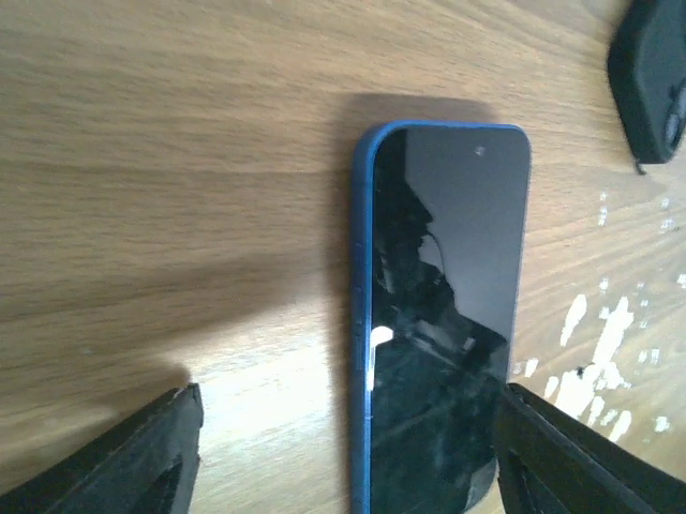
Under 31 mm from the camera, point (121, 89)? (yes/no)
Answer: no
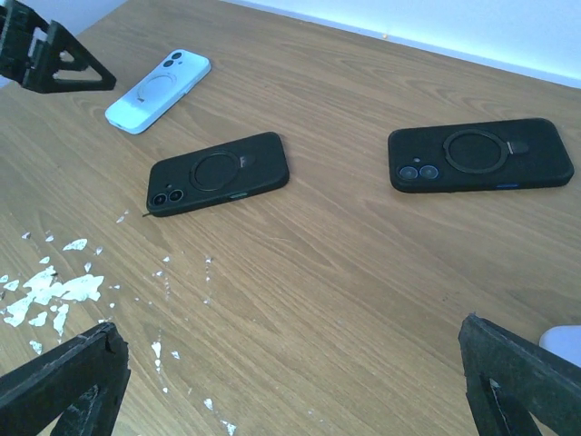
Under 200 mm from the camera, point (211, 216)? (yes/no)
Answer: no
